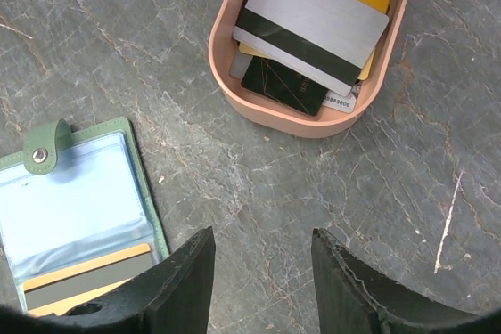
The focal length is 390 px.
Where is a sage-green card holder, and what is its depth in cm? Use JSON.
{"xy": [67, 186], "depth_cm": 25.1}
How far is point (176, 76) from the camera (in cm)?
26.4
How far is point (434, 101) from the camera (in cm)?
25.4
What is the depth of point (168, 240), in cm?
25.2
